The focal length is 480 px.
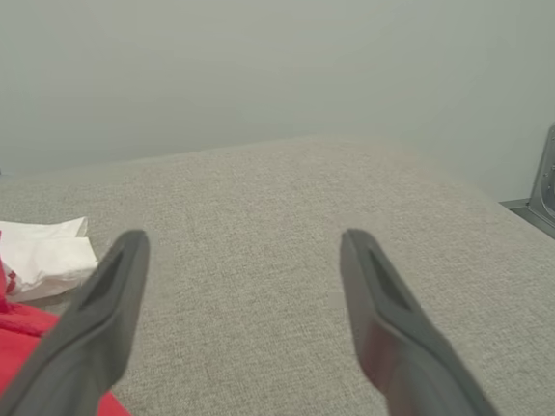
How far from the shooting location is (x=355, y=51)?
73.6 cm

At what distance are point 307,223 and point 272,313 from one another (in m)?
0.097

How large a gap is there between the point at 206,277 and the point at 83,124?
0.501 metres

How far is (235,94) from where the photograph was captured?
722 mm

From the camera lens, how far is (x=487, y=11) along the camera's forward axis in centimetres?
75.3

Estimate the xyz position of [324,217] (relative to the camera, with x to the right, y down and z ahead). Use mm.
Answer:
(33, 7, 347)

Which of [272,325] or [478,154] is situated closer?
[272,325]

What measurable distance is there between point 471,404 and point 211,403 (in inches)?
6.27

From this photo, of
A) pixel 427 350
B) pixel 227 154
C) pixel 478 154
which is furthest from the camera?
pixel 478 154

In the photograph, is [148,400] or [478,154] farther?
[478,154]

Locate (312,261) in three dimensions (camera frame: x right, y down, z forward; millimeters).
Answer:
(21, 33, 300)

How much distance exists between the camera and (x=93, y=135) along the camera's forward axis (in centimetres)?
69.6

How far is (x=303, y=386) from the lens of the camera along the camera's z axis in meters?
0.220

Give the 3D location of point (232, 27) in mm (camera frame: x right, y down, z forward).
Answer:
(-65, -258, 673)

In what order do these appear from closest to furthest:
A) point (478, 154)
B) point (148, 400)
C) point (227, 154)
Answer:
point (148, 400) → point (227, 154) → point (478, 154)

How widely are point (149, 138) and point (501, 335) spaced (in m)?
0.586

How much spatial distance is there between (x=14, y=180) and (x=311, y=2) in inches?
18.96

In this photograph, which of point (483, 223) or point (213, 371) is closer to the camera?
point (213, 371)

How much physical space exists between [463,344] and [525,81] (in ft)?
2.377

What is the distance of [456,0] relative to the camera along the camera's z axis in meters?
0.732

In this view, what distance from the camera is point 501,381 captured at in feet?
0.765

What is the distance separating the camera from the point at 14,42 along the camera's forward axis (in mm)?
608

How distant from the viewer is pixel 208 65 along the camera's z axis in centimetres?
69.1
